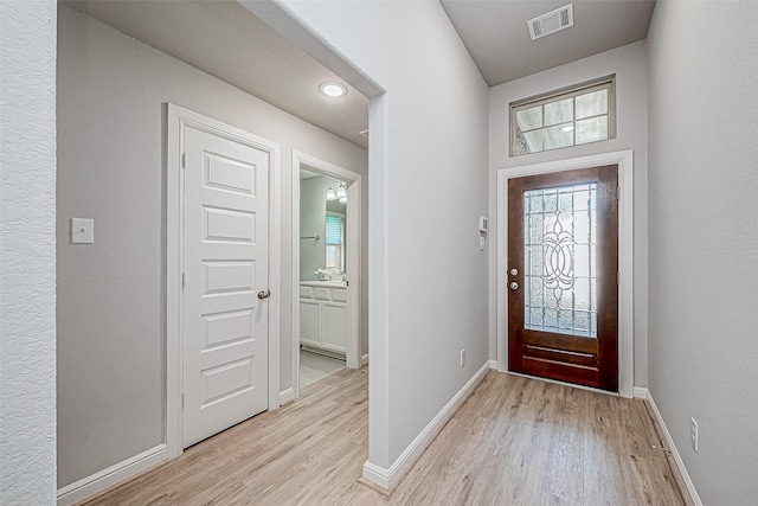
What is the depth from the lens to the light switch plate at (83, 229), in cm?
167.4
